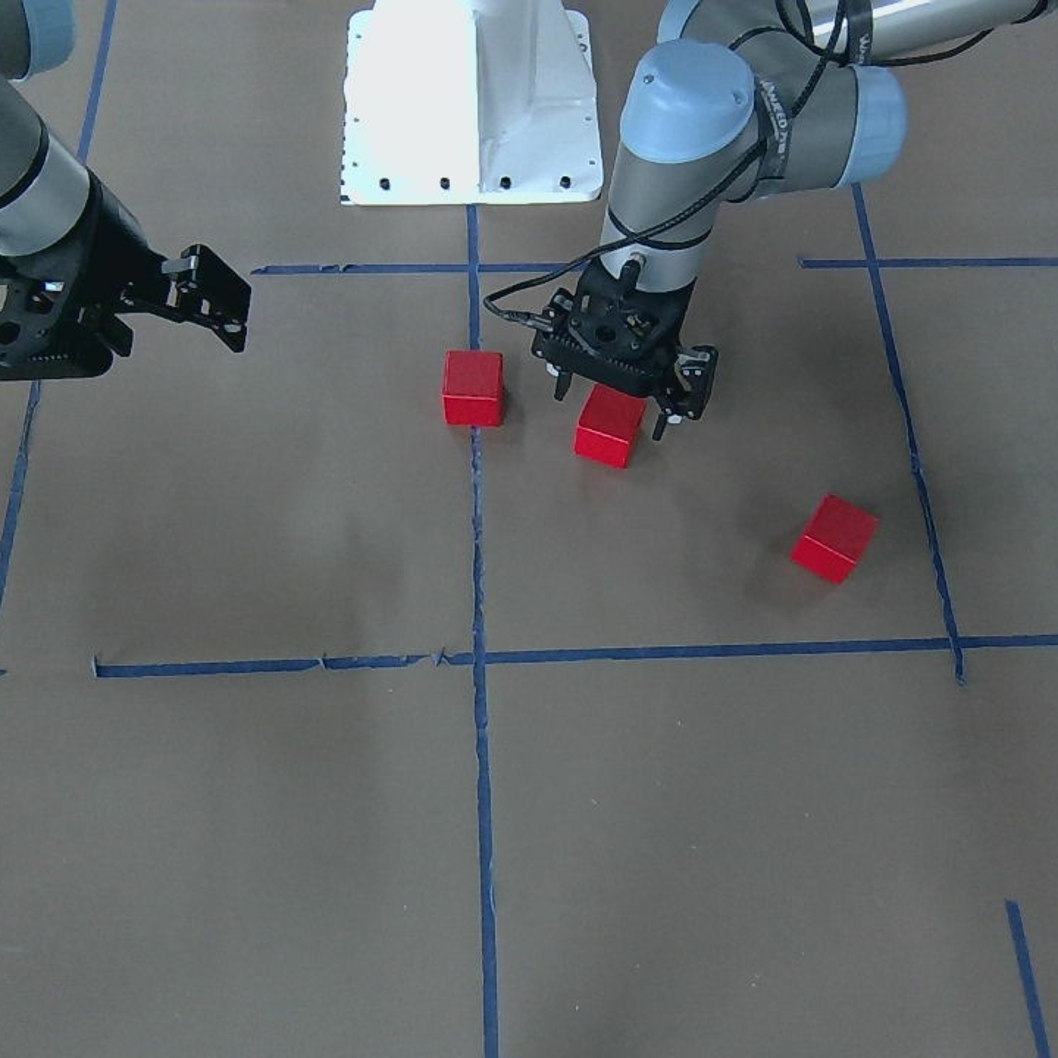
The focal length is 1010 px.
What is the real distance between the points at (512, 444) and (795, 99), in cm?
38.5
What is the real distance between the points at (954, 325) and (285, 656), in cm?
70.7
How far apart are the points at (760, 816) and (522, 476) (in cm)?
35.0
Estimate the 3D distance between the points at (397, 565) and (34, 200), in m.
0.404
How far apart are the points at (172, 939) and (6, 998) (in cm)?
11.7
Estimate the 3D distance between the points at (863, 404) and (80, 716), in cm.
73.6
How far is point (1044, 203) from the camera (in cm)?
106.6
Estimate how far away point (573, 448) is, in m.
0.909
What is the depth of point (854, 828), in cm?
78.8
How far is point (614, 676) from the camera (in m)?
0.834
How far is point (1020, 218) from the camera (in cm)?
105.9
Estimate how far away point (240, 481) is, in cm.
89.0
